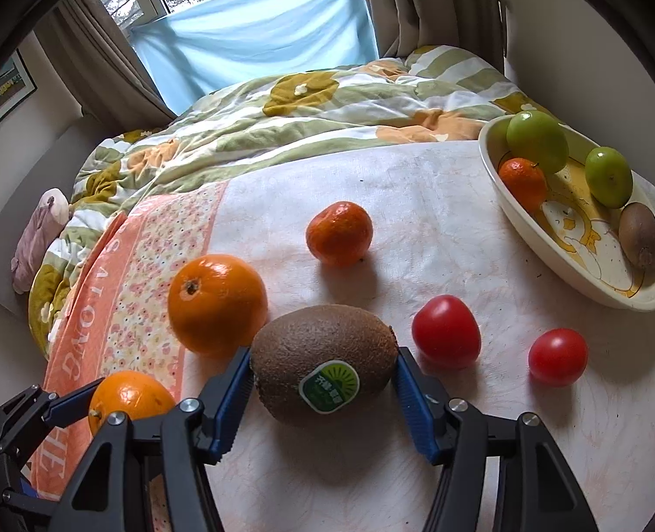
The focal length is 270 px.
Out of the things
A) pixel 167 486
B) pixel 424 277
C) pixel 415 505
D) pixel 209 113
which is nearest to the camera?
pixel 167 486

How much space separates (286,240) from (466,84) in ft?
2.954

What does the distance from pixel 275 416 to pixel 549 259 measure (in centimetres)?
15.8

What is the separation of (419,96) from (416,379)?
0.727 meters

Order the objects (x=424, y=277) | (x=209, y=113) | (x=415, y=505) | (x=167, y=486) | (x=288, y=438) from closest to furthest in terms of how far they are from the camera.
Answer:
(x=167, y=486) < (x=415, y=505) < (x=288, y=438) < (x=424, y=277) < (x=209, y=113)

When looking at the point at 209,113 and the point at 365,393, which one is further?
the point at 209,113

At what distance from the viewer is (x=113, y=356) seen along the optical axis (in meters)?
0.160

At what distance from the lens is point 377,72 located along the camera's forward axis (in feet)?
2.462

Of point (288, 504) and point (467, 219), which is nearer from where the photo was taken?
point (288, 504)

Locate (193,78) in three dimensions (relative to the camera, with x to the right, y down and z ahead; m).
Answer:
(-0.695, -1.014, 1.024)

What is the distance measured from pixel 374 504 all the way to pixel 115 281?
0.286m

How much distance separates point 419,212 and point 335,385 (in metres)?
0.129

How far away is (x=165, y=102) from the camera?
3.553ft

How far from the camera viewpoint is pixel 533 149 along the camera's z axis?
5.59 inches

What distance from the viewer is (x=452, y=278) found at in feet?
0.456

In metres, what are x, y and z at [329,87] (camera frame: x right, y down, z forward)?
(0.008, -0.521, 0.647)

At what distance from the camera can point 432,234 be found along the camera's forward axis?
0.158 m

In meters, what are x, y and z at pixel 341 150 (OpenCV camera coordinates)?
(0.030, -0.241, 0.517)

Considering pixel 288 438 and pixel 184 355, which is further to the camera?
pixel 184 355

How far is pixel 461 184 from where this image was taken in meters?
0.178

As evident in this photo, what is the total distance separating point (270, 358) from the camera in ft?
0.309

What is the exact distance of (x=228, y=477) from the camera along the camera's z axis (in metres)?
0.101

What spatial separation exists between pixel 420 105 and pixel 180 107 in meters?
1.305
